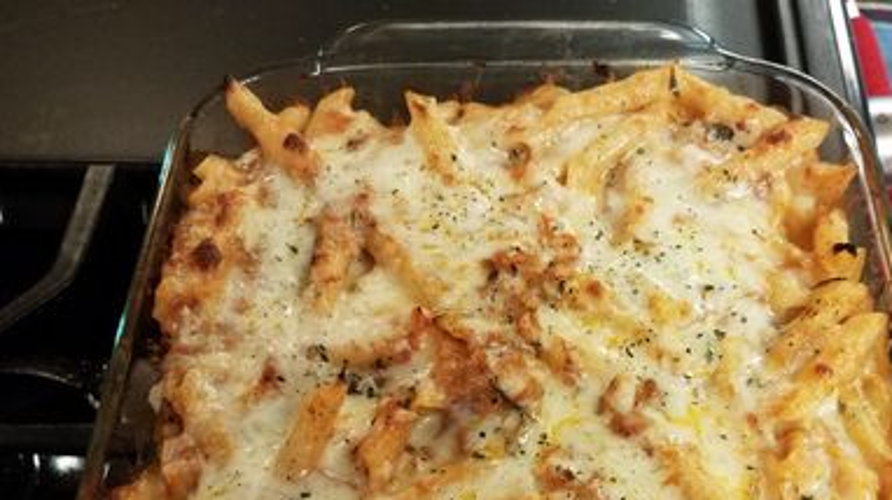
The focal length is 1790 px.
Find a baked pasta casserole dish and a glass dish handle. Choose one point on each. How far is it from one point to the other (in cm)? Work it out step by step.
Baked pasta casserole dish: at (524, 431), depth ~ 47.6 cm
Glass dish handle: at (510, 40), depth ~ 58.9 cm
Gap in the image plane ~ 12.7 cm
Depth gap = 58.9 - 47.6 = 11.3 cm
Distance = sqrt(gap in the image plane**2 + depth gap**2) = sqrt(12.7**2 + 11.3**2) = 17.0 cm
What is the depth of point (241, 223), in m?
0.531
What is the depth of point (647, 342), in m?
0.497
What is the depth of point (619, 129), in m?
0.547
